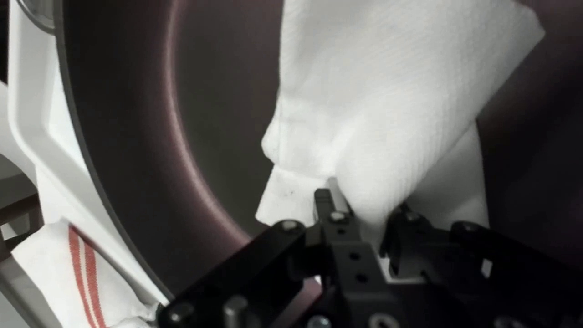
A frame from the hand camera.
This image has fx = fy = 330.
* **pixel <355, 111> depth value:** 14.5 centimetres
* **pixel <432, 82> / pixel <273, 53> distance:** 10.1 centimetres
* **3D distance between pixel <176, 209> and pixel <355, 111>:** 15.3 centimetres
